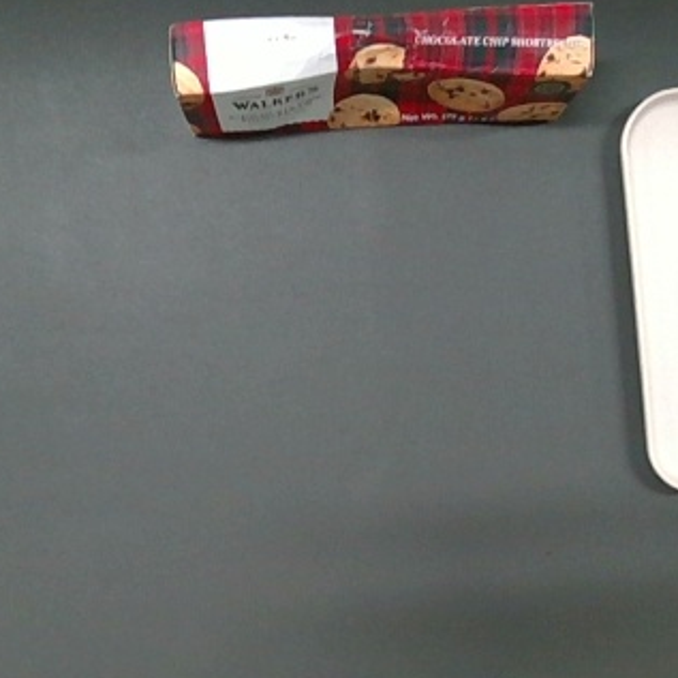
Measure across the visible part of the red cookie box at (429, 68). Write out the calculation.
True span ~ 23.3 cm
Endpoints: (172, 80), (593, 61)
Apparent span = sqrt((593 - 172)**2 + (80 - 61)**2) = 421 px
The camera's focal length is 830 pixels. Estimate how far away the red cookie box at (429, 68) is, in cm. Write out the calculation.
Distance = focal length * true span / apparent span = 830 * 23.3 / 421 = 45.9 cm
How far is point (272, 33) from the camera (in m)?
0.453
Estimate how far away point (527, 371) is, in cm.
55.7
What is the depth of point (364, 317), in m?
0.554
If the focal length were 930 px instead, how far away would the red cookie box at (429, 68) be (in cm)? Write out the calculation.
Distance = focal length * true span / apparent span = 930 * 23.3 / 421 = 51.5 cm
